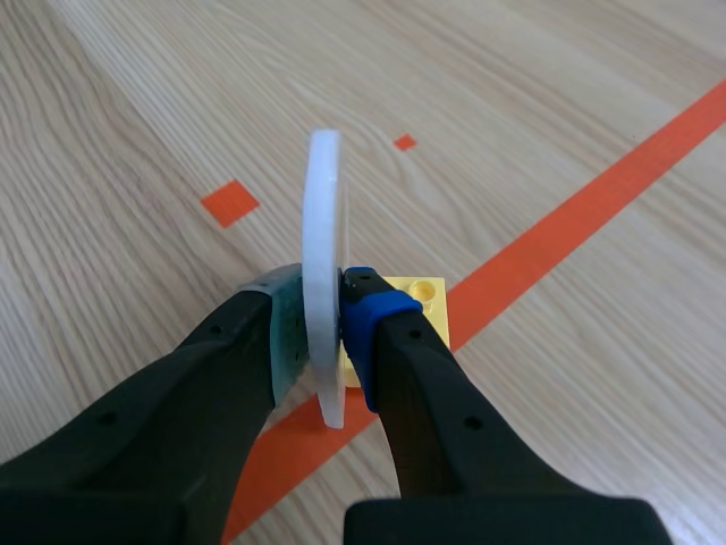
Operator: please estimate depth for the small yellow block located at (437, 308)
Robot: approximately 6.0 inches
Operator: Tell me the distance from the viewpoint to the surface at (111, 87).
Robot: approximately 9.4 inches
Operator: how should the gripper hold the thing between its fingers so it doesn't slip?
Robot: with a firm, even pinch
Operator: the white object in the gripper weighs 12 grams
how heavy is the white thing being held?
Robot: 12 grams
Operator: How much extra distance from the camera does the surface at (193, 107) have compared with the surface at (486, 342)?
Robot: approximately 2.4 inches
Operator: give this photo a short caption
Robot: gripper at work over a wooden table
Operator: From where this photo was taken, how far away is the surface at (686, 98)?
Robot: approximately 10.9 inches
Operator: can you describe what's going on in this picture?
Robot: a black two-fingered gripper is holding a thin white object upright above a light wood-grain surface. a yellow studded block sits partly hidden behind the fingers. a long orange-red stripe runs diagonally across the surface, with two small patches of the same colour nearby.
